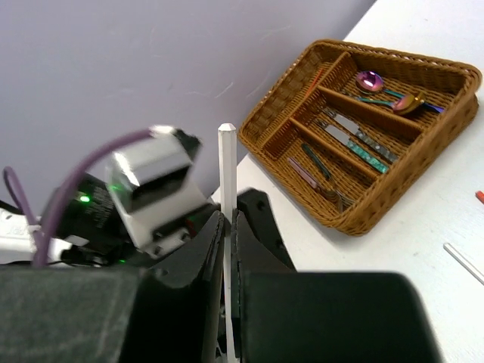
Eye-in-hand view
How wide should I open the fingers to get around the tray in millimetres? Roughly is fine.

294 mm

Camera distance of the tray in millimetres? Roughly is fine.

384 mm

